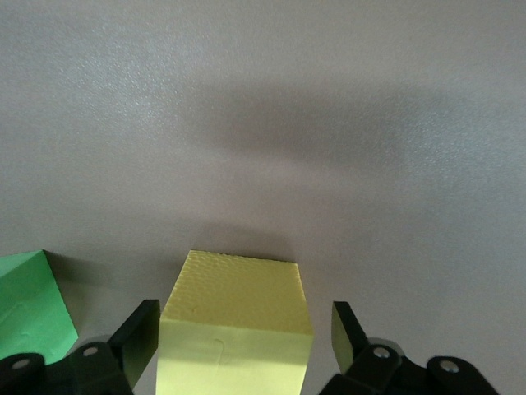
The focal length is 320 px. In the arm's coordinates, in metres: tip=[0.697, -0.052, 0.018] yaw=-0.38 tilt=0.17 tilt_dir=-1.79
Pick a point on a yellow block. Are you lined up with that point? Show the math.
Yellow block: pixel (234, 324)
Spot straight below the gripper: (245, 321)
Gap right in the picture ≈ -0.003 m
Gap up in the picture ≈ 0.024 m
Picture right, in the arm's axes = (cos(yaw), sin(yaw)) = (cos(-0.38), sin(-0.38)) = (0.929, -0.371)
Picture up, in the arm's axes = (-sin(yaw), cos(yaw)) = (0.371, 0.929)
Move = gap right × picture right + gap up × picture up = -0.003 × (0.929, -0.371) + 0.024 × (0.371, 0.929) = (0.006, 0.023) m
Target = tip + move = (0.697, -0.052) + (0.006, 0.023) = (0.703, -0.029) m
Distance to move = √(0.006² + 0.023²) = 0.024 m
Lined up (within 0.02 m)? 0.024 ≥ 0.02, so no
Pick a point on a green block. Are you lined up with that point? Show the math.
Green block: pixel (32, 306)
Spot straight below the gripper: (245, 321)
Gap right in the picture ≈ -0.110 m
Gap up in the picture ≈ 0.011 m
Picture right, in the arm's axes = (cos(yaw), sin(yaw)) = (cos(-0.38), sin(-0.38)) = (0.929, -0.371)
Picture up, in the arm's axes = (-sin(yaw), cos(yaw)) = (0.371, 0.929)
Move = gap right × picture right + gap up × picture up = -0.110 × (0.929, -0.371) + 0.011 × (0.371, 0.929) = (-0.098, 0.051) m
Target = tip + move = (0.697, -0.052) + (-0.098, 0.051) = (0.599, -0.001) m
Distance to move = √((-0.098)² + 0.051²) = 0.110 m
Lined up (within 0.02 m)? 0.110 ≥ 0.02, so no
